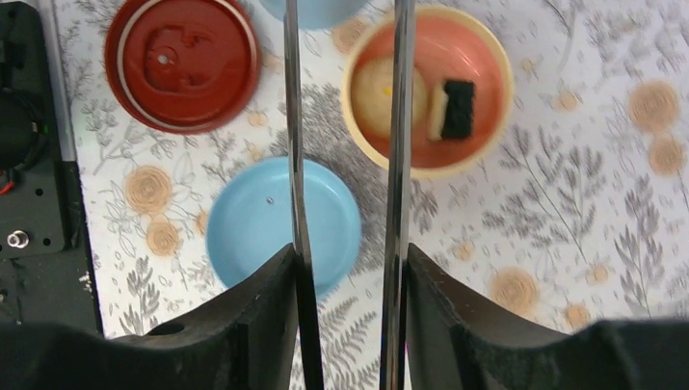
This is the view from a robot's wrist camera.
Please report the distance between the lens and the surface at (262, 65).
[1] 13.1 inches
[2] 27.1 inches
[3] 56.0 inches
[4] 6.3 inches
1
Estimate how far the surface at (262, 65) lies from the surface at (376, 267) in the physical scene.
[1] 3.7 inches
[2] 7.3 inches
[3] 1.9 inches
2
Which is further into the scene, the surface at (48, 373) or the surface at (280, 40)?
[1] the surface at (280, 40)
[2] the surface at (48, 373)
1
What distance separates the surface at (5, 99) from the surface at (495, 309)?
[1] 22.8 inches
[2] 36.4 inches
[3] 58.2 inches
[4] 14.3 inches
4
